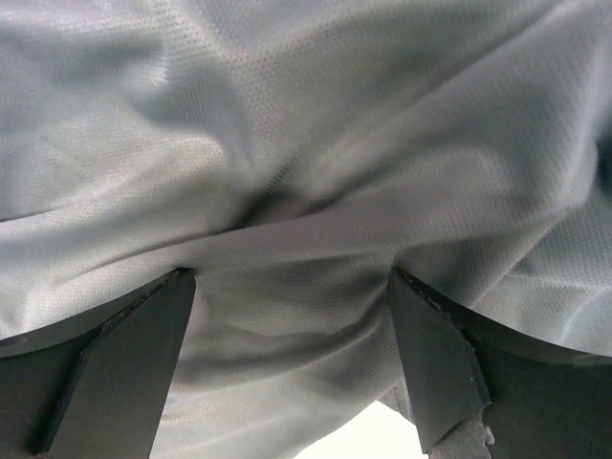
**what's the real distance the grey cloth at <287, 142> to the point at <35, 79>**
9.6 cm

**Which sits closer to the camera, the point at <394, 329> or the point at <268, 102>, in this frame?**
the point at <268, 102>

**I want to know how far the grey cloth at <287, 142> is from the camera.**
13.8 cm

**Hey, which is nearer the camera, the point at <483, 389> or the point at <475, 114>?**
the point at <483, 389>

